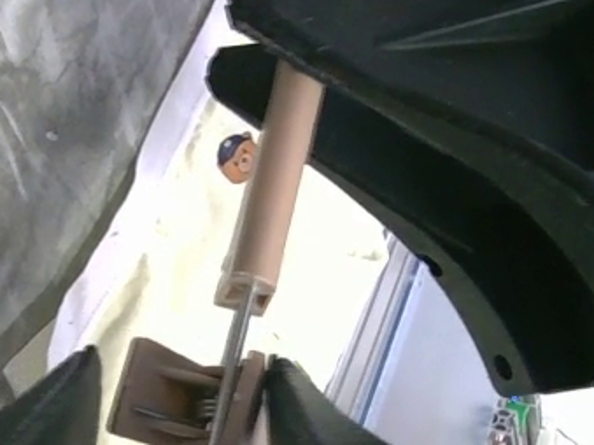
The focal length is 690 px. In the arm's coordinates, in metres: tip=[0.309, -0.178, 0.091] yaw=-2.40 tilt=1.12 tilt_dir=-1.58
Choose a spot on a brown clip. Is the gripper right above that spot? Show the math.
Brown clip: at (160, 410)
Going straight down, the gripper lands at: (182, 369)
Gap right in the picture: about -0.012 m
Gap up in the picture: about -0.005 m
Picture right, in the arm's axes = (cos(yaw), sin(yaw)) = (cos(-2.40), sin(-2.40)) = (-0.737, -0.675)
Picture up, in the arm's axes = (-sin(yaw), cos(yaw)) = (0.675, -0.737)
Move = gap right * picture right + gap up * picture up = -0.012 * (-0.737, -0.675) + (-0.005) * (0.675, -0.737) = (0.005, 0.012) m
New position = tip + move = (0.309, -0.178) + (0.005, 0.012) = (0.314, -0.166) m
Distance to move = sqrt(0.005^2 + 0.012^2) = 0.013 m
Lined up (within 0.02 m)? 0.013 < 0.02, so yes
